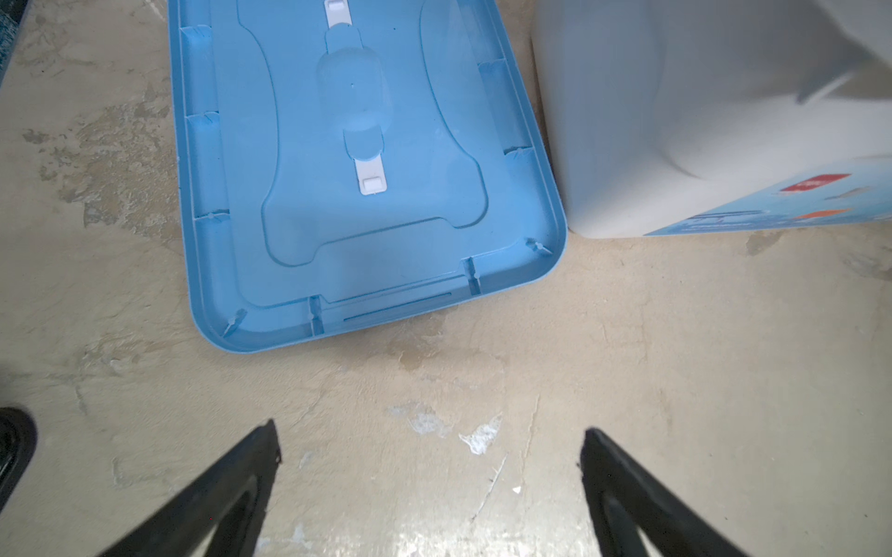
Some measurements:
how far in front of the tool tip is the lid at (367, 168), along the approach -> 169 millimetres
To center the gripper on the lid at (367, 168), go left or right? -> Left
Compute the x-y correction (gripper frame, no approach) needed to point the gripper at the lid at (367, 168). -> Left by 40 millimetres, then up by 48 millimetres
